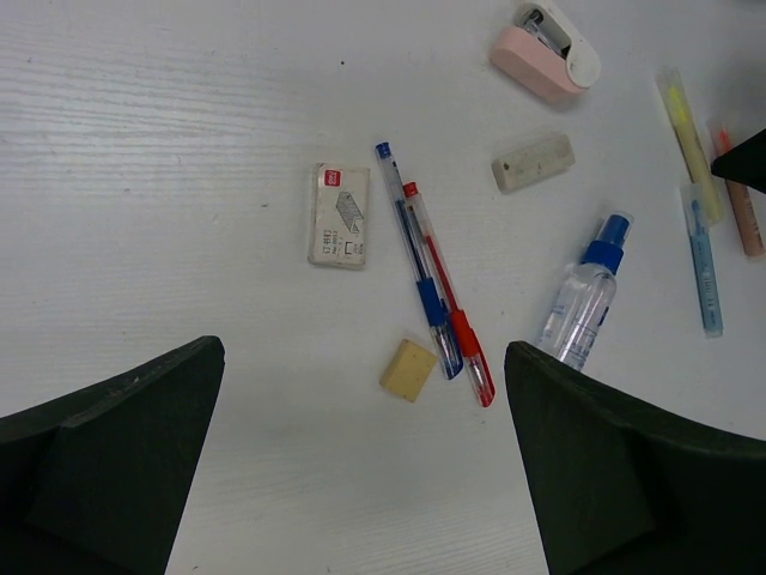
Where does the grey eraser seen at [533, 162] sit laterally compared with the fingertips? Measure in millimeters.
Answer:
For the grey eraser seen at [533, 162]: 103 millimetres to the right.
How far must I translate sideways so my jaws align with the red pen seen at [445, 294]? Measure in millimeters.
Answer:
Maybe 47 millimetres to the right.
Still short of the white eraser seen at [338, 215] after the jaws advance 200 millimetres straight ahead? (yes/no)
Answer:
No.
Distance of the tan eraser seen at [407, 368] from the gripper fingertips? Measure in millimeters.
Answer:
Close to 134 millimetres.
Align with the blue pen seen at [415, 262]: left or right?
Answer:
Right, judging by the image.
